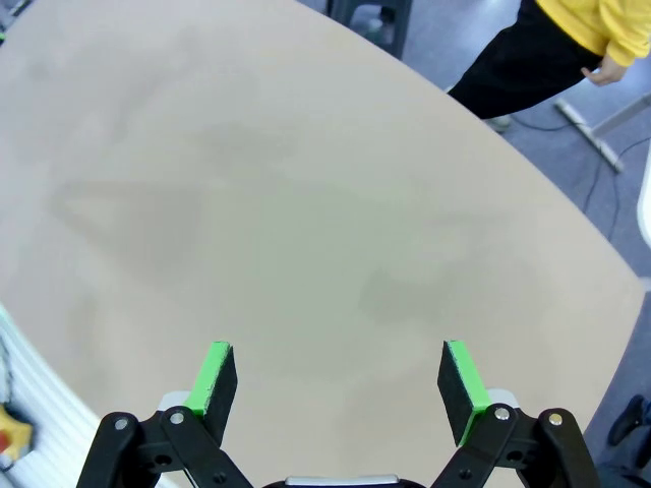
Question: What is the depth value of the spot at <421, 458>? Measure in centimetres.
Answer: It's about 36.7 centimetres away.

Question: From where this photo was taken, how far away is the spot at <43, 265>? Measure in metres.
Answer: Looks like 0.365 metres.

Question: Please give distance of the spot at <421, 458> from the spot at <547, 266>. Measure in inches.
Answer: Somewhere around 11.0 inches.

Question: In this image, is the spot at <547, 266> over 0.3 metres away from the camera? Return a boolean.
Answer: True

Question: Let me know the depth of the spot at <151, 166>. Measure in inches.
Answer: The spot at <151, 166> sits about 15.4 inches away.

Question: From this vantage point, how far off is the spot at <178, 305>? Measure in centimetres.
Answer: About 37.4 centimetres from the camera.

